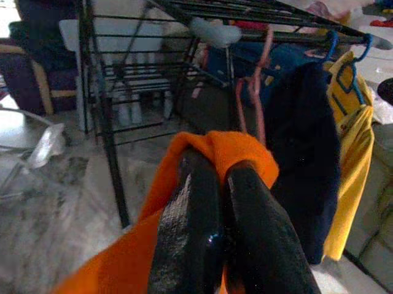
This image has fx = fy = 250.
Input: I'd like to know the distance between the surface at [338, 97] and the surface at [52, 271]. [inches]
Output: Looks like 39.7 inches.
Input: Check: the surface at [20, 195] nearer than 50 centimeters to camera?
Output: no
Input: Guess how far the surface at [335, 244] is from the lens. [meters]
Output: 0.675 meters or so.
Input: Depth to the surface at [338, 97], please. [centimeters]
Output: Looks like 62.4 centimeters.
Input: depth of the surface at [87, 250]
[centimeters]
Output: I'd say 88.1 centimeters.
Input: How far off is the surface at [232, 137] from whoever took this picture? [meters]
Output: The depth is 0.088 meters.
